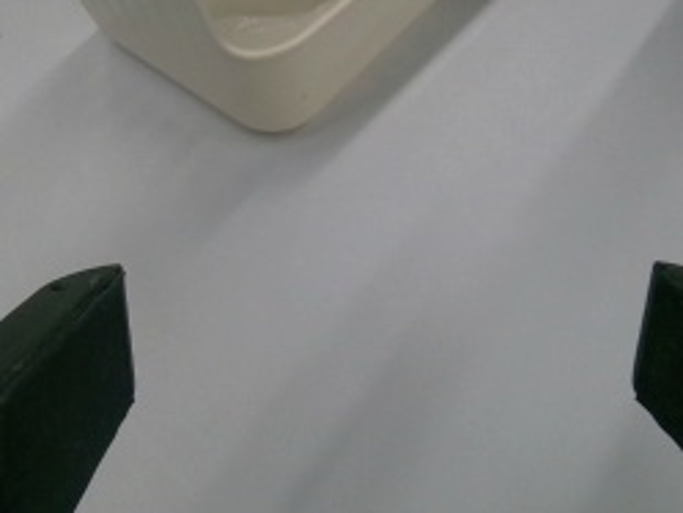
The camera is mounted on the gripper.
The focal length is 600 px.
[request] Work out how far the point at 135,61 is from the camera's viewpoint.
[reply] approx. 268 mm
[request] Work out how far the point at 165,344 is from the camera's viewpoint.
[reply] approx. 200 mm
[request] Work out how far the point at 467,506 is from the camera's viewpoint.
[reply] approx. 169 mm
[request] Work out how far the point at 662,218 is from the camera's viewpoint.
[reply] approx. 208 mm
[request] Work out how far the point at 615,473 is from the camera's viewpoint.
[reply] approx. 170 mm
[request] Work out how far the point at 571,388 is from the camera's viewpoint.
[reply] approx. 183 mm
